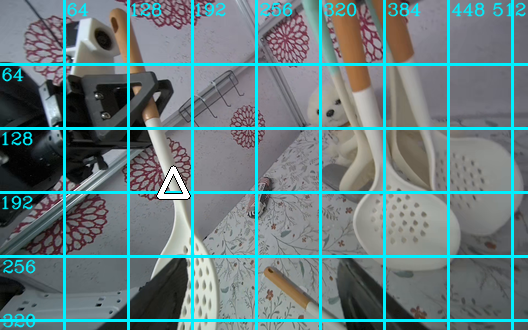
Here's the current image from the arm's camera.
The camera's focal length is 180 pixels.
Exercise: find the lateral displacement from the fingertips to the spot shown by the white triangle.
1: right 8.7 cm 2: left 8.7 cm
2
